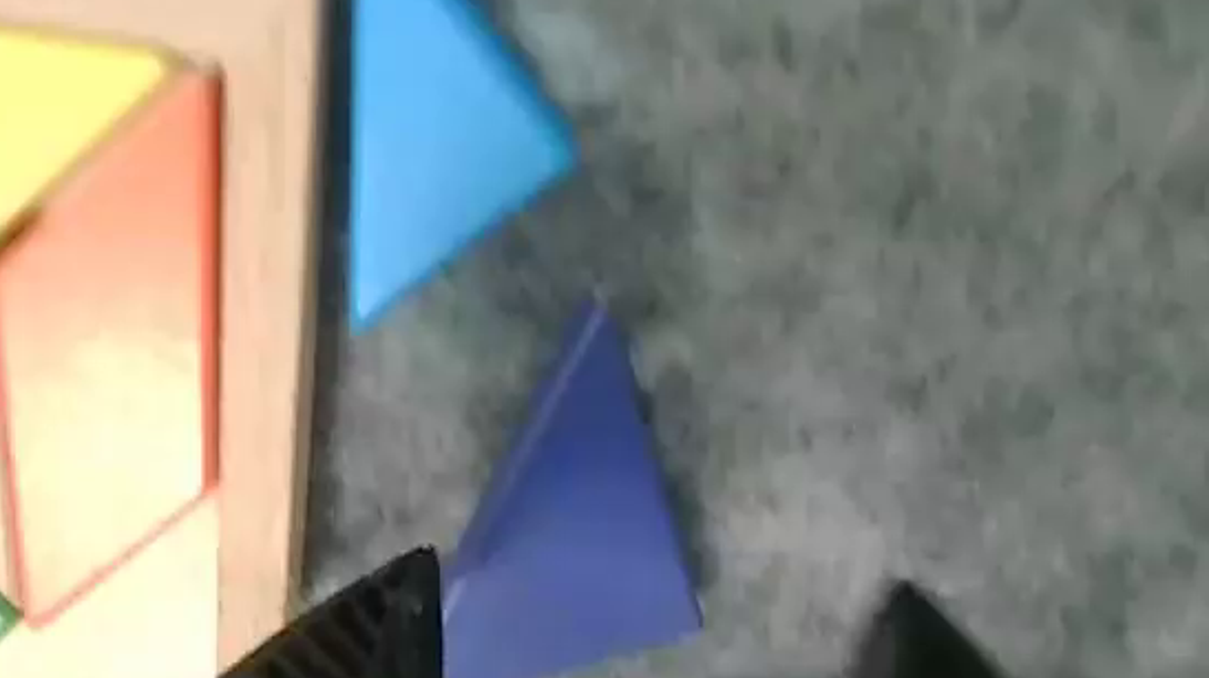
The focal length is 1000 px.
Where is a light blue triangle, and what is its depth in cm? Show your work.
Location: (425, 135)
Endpoints: (349, 111), (557, 114)
Apparent size = √((557 - 349)² + (114 - 111)²) = 208 px
Real size ≈ 2.2 cm
Depth = focal length · real size / apparent size = 1000 · 2.2 / 208 = 10.6 cm
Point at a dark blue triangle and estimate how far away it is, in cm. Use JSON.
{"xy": [569, 524], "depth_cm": 12.6}
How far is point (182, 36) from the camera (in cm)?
10.5
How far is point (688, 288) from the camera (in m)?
0.121
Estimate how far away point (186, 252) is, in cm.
11.2
